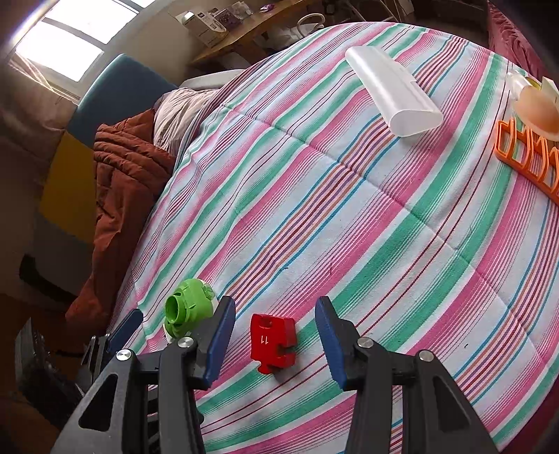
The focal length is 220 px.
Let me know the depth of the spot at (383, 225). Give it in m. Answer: about 0.136 m
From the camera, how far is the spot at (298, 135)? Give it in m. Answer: about 0.202 m
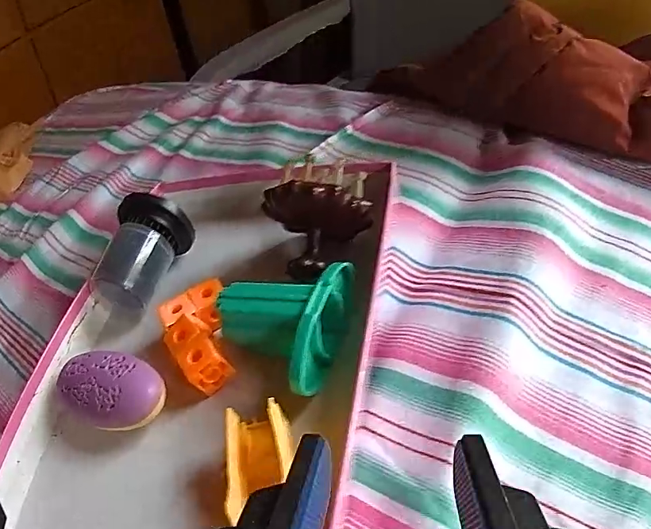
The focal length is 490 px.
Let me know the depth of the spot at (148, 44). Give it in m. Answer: about 1.109 m
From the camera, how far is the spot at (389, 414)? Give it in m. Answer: about 0.210 m
